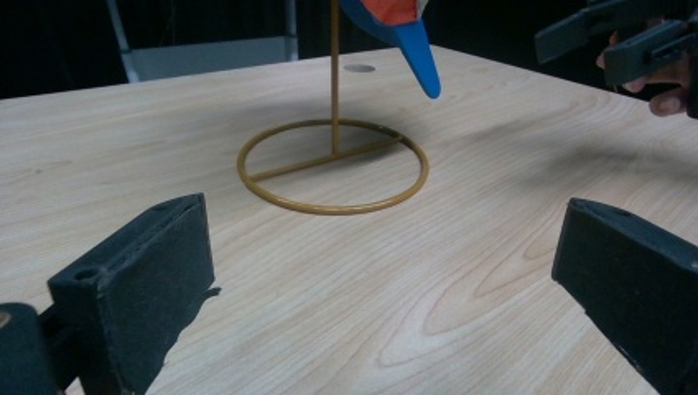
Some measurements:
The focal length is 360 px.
I'm wondering how far point x=262, y=122 is from point x=295, y=351. (Unit: cm) Round it. -> roughly 26 cm
Work out how far point x=600, y=369 is from the camera's viewpoint. (Unit: cm) Round it. -> roughly 15 cm
Of point x=262, y=122 and point x=295, y=351, which has the smaller depth? -> point x=295, y=351
From the camera, how far is point x=544, y=338 (cm)? Round it. -> roughly 17 cm
Identify whichever of point x=512, y=226 and point x=343, y=153 lies farther from the camera. -> point x=343, y=153
Length of the straight line joining point x=600, y=369 and point x=544, y=338 (cm)? Round it. -> roughly 2 cm
